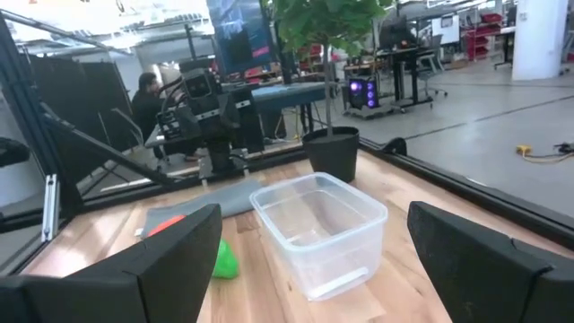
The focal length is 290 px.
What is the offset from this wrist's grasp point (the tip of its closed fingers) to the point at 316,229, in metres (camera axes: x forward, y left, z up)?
(0.342, -0.033, -0.083)

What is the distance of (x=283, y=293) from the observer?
1.117 ft

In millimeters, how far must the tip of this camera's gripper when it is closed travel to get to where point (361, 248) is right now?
215

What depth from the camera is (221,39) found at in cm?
140.3

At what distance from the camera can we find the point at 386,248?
388 millimetres

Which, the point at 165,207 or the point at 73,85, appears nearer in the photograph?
the point at 165,207

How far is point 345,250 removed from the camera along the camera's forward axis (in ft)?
0.95

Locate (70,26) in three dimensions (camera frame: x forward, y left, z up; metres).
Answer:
(4.002, 3.023, 1.896)

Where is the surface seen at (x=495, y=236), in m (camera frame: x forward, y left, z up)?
(0.074, -0.053, -0.019)

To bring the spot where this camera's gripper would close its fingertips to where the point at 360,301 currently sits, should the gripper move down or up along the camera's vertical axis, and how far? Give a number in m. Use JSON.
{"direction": "down", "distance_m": 0.130}

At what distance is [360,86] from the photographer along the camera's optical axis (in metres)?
5.05

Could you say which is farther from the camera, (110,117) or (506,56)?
(506,56)

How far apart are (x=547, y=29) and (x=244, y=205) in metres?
5.97

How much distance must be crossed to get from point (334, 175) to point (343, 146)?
6.5 centimetres

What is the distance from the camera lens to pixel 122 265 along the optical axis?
0.205 ft

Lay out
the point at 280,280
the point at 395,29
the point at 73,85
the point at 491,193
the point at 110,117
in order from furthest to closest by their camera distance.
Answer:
the point at 395,29 > the point at 110,117 > the point at 73,85 > the point at 491,193 > the point at 280,280

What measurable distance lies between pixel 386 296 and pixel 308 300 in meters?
0.09

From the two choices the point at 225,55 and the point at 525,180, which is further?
the point at 525,180

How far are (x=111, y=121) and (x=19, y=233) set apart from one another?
4291mm

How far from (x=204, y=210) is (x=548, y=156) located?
3.37 meters

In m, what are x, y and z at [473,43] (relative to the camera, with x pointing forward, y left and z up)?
(5.328, -3.427, 2.209)

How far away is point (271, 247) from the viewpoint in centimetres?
43.6

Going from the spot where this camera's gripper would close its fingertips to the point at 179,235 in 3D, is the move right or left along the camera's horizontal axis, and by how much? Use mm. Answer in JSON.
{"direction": "left", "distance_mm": 40}

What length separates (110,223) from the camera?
611 mm

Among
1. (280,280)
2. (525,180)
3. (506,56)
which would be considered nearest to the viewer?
(280,280)

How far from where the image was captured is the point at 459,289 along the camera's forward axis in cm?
7.9

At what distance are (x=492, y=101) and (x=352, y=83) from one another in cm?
221.0
